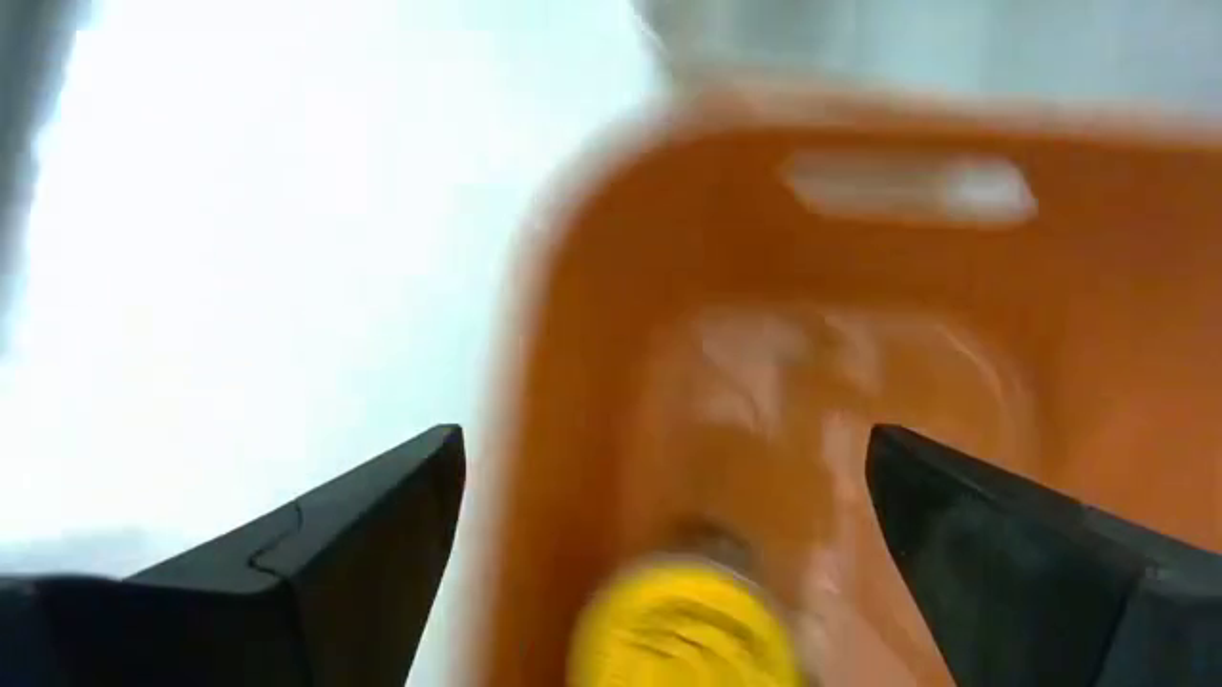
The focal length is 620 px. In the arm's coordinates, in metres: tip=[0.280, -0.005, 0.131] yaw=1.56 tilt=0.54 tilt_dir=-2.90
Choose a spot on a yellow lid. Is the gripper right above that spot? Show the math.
Yellow lid: at (680, 628)
Going straight down, the gripper lands at: (694, 458)
Offset right in the picture ~ -0.001 m
Offset up in the picture ~ -0.039 m
Picture right, in the arm's axes = (cos(yaw), sin(yaw)) = (cos(1.56), sin(1.56)) = (0.011, 1.000)
Picture up, in the arm's axes = (-sin(yaw), cos(yaw)) = (-1.000, 0.011)
Move = offset right * picture right + offset up * picture up = -0.001 * (0.011, 1.000) + (-0.039) * (-1.000, 0.011) = (0.039, -0.001) m
Goal = tip + move = (0.280, -0.005) + (0.039, -0.001) = (0.319, -0.006) m
Length of the move = sqrt(0.039**2 + (-0.001)**2) = 0.039 m
Lined up (within 0.02 m)? 0.039 >= 0.02, so no
